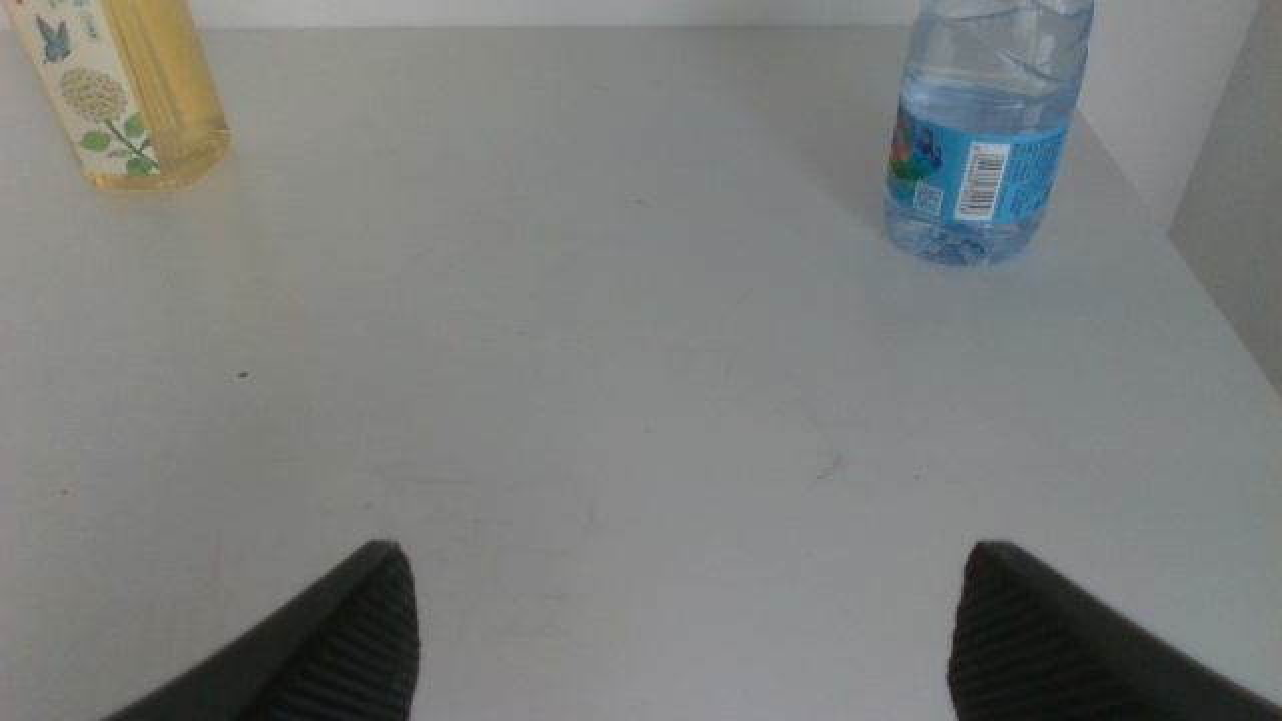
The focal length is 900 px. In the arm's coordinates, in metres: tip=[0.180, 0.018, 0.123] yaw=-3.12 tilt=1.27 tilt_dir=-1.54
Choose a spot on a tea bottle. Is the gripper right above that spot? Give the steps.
Tea bottle: at (123, 91)
Spot straight below the gripper: below the picture
Gap right in the picture ≈ -0.239 m
Gap up in the picture ≈ 0.318 m
Picture right, in the arm's axes = (cos(yaw), sin(yaw)) = (cos(-3.12), sin(-3.12)) = (-1.000, -0.022)
Picture up, in the arm's axes = (-sin(yaw), cos(yaw)) = (0.022, -1.000)
Move = gap right × picture right + gap up × picture up = -0.239 × (-1.000, -0.022) + 0.318 × (0.022, -1.000) = (0.246, -0.313) m
Goal = tip + move = (0.180, 0.018) + (0.246, -0.313) = (0.426, -0.295) m
Length of the move = √(0.246² + (-0.313)²) = 0.398 m
Lined up (within 0.02 m)? 0.398 ≥ 0.02, so no
